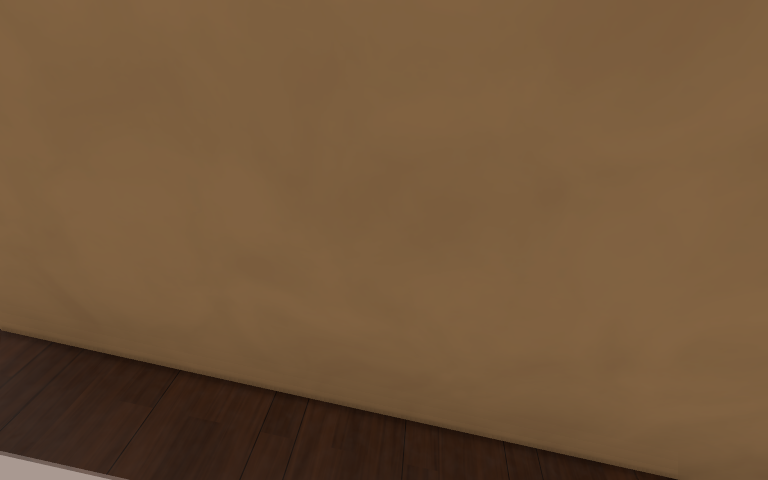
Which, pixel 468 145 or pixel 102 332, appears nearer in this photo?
pixel 468 145

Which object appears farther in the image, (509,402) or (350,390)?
(350,390)

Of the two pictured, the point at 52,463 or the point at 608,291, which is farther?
the point at 52,463

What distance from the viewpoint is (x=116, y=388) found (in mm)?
1153

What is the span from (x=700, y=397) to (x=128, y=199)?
164.8 centimetres

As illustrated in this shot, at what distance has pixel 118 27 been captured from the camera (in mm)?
542

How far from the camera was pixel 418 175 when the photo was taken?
628mm

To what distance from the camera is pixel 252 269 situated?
33.51 inches

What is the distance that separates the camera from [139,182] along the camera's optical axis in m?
0.73

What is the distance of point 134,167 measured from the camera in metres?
0.71

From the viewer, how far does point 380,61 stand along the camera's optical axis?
1.703 feet

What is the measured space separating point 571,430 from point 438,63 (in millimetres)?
1279

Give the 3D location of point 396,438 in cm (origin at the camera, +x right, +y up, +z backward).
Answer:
(4.7, -74.2, -117.6)

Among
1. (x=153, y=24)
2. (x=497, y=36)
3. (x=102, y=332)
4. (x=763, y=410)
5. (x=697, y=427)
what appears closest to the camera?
(x=497, y=36)

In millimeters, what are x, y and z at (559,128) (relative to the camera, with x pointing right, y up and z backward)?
(303, 192, -543)

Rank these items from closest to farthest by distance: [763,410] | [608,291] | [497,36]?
[497,36]
[608,291]
[763,410]

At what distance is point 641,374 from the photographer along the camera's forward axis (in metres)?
0.89

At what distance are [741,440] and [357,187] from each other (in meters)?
1.47

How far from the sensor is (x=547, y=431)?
1.15 metres

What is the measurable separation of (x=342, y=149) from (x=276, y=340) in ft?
2.33

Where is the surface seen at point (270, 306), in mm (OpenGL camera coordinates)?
(-337, -198, -934)

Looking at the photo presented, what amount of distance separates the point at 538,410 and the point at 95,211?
4.747 ft

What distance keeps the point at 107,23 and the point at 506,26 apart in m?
0.66
